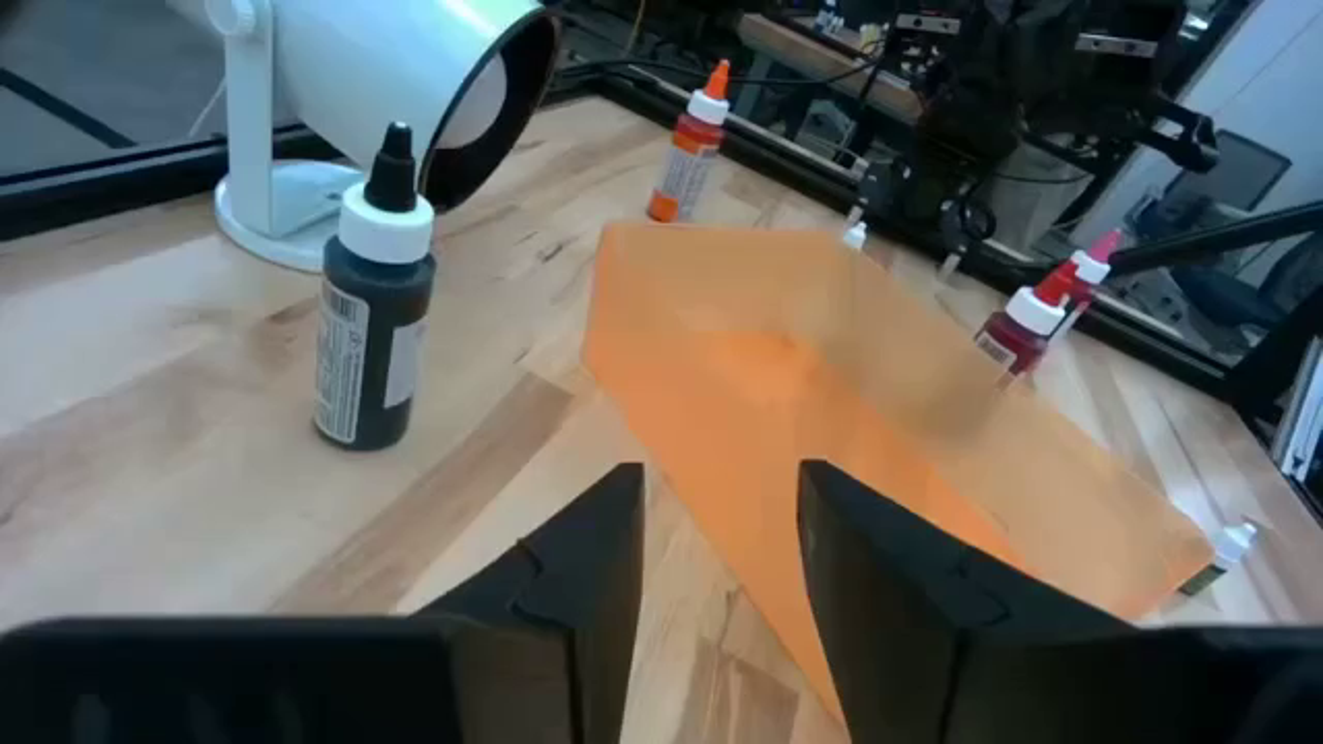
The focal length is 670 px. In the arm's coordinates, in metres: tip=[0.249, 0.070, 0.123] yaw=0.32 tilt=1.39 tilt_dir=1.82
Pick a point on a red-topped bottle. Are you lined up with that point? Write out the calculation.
Red-topped bottle: at (1013, 337)
Spot straight below the gripper: below the picture
Gap right in the picture ≈ 0.212 m
Gap up in the picture ≈ 0.251 m
Picture right, in the arm's axes = (cos(yaw), sin(yaw)) = (cos(0.32), sin(0.32)) = (0.949, 0.315)
Picture up, in the arm's axes = (-sin(yaw), cos(yaw)) = (-0.315, 0.949)
Move = gap right · picture right + gap up · picture up = 0.212 · (0.949, 0.315) + 0.251 · (-0.315, 0.949) = (0.122, 0.305) m
Target = tip + move = (0.249, 0.070) + (0.122, 0.305) = (0.371, 0.375) m
Distance to move = √(0.122² + 0.305²) = 0.328 m
Lined up (within 0.02 m)? 0.328 ≥ 0.02, so no
